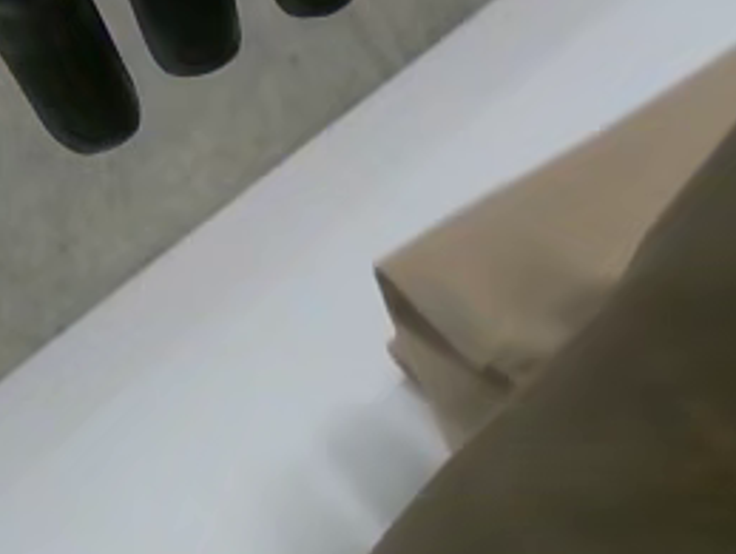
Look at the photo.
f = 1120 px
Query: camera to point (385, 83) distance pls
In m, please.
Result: 0.618 m
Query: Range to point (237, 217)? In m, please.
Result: 0.563 m
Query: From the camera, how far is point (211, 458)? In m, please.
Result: 0.330 m
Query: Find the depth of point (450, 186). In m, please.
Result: 0.403 m
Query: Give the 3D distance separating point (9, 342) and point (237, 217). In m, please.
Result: 0.131 m
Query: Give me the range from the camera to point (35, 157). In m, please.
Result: 0.572 m
